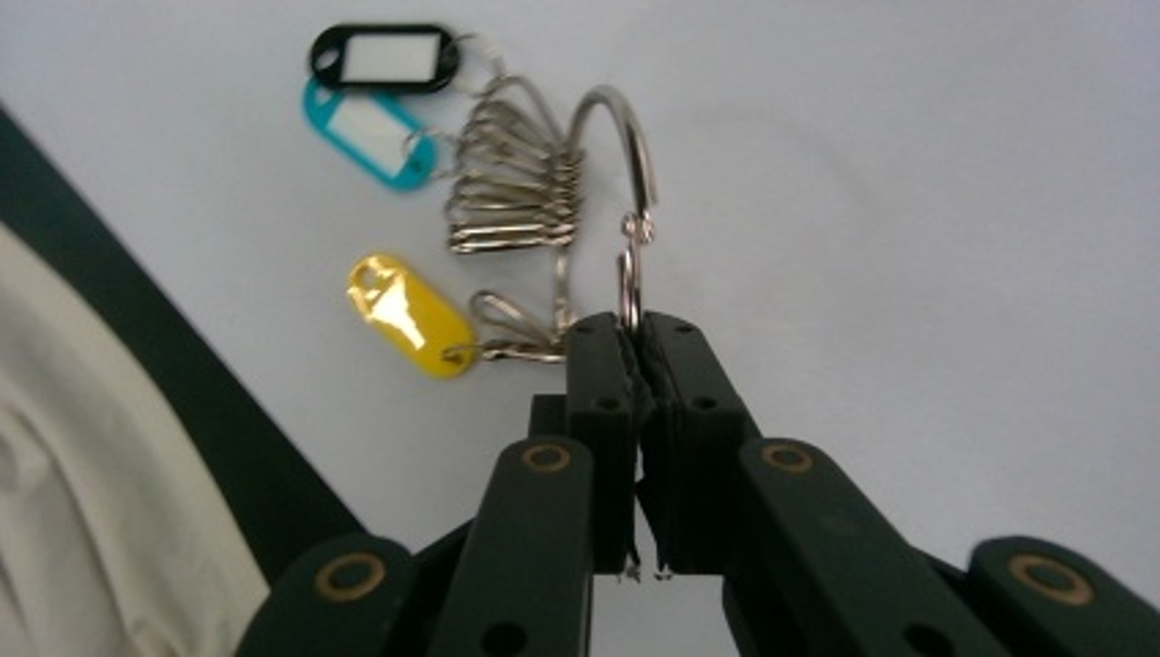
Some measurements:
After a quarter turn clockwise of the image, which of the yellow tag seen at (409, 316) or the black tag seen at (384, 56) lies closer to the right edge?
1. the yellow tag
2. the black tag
2.
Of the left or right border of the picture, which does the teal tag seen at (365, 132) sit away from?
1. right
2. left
1.
